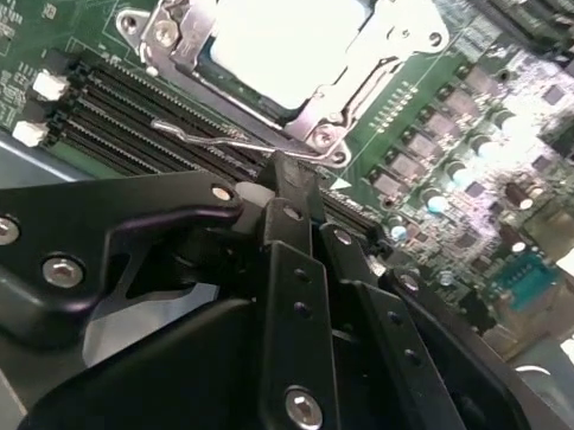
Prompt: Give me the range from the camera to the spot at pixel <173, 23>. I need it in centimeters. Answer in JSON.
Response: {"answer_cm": 15.9}

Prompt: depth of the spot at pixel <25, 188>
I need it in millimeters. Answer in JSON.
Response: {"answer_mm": 79}

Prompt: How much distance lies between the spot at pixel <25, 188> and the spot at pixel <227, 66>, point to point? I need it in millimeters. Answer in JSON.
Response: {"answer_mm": 103}

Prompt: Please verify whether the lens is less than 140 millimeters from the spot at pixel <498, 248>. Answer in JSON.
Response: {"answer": false}

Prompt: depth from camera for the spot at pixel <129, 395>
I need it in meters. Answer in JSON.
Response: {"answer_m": 0.061}

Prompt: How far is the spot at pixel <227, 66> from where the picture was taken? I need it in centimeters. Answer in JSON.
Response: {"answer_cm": 16.6}

